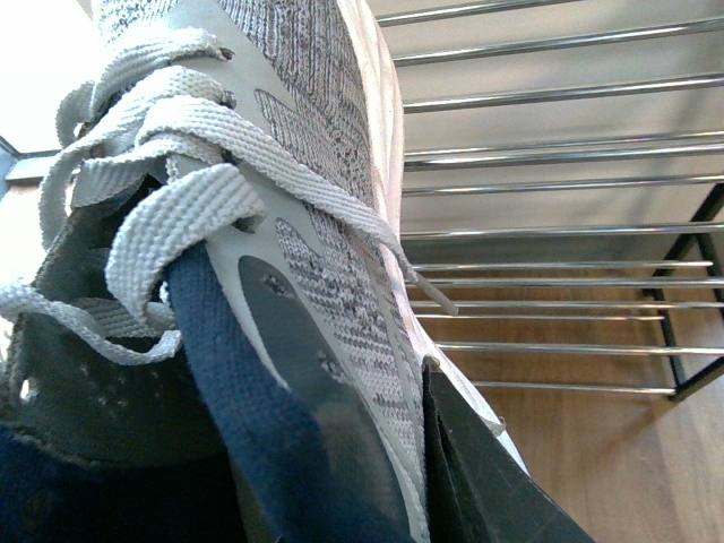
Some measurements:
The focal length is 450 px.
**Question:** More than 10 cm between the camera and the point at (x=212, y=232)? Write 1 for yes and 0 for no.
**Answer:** 0

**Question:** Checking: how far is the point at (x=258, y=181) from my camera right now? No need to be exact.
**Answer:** approx. 7 cm

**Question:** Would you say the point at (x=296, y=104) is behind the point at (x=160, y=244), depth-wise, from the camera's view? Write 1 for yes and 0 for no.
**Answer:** 1

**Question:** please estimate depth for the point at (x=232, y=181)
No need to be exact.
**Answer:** approx. 6 cm

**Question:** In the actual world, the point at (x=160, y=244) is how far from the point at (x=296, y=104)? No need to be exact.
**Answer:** approx. 5 cm

